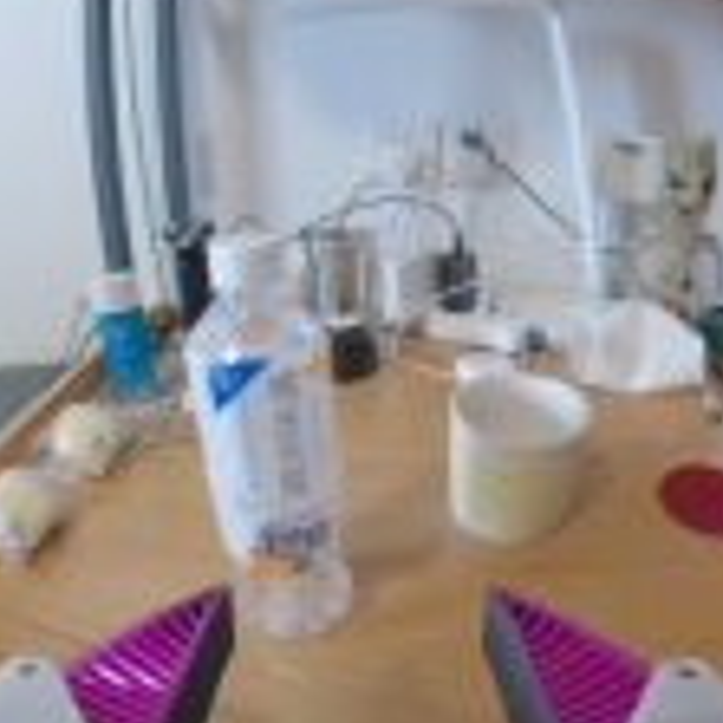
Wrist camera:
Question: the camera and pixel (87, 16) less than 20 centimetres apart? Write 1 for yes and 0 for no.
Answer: 0

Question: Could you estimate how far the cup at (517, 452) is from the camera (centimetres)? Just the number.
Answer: 31.2

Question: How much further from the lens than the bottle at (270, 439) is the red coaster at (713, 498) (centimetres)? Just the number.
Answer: 14.3

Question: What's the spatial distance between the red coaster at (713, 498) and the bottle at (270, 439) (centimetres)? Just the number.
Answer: 35.1

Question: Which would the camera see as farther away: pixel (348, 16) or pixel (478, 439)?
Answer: pixel (348, 16)

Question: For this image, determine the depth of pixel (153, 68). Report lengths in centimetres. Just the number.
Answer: 60.4

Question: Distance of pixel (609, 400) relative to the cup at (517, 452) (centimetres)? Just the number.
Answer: 25.4

